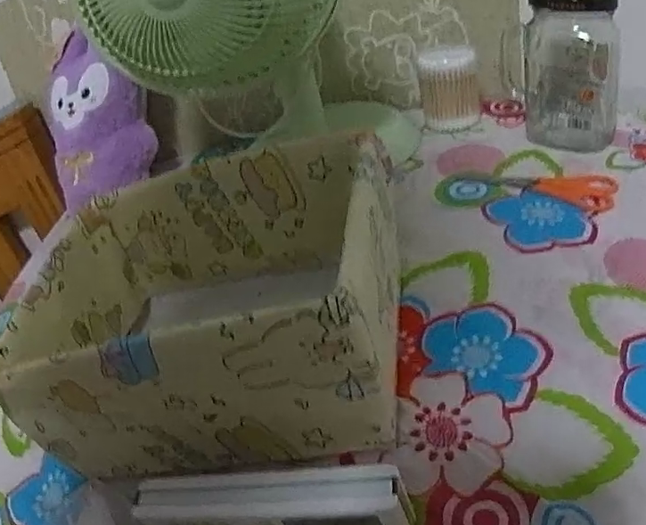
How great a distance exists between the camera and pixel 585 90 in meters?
0.391

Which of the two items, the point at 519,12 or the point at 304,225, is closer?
the point at 304,225

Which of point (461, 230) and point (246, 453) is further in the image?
point (461, 230)

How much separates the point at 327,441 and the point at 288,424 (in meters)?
0.020

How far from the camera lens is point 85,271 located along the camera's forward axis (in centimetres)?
33.1

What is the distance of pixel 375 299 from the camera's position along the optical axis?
0.751ft

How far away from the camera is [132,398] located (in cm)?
22.8

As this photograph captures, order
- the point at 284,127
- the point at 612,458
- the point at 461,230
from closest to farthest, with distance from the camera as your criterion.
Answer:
the point at 612,458 → the point at 461,230 → the point at 284,127

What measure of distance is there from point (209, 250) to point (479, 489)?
22.8 centimetres

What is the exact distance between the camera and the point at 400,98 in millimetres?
584

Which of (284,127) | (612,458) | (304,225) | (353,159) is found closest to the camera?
(612,458)

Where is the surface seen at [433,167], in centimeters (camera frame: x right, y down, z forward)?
(9.0, -8.3, 45.8)

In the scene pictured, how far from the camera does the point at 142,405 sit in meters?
0.231

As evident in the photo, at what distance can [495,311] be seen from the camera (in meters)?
0.303

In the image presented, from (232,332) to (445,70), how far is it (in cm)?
36.4

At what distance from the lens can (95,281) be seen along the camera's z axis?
1.110 ft

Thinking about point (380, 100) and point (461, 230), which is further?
point (380, 100)

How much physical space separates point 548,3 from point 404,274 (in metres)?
0.241

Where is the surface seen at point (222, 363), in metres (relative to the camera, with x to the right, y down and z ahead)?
(-0.040, 0.037, 0.212)

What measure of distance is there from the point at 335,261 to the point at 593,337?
168 millimetres

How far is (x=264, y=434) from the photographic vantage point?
0.787ft

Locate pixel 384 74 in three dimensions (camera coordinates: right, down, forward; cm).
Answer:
(5.5, -20.5, 57.0)

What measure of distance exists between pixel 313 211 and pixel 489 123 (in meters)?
0.258
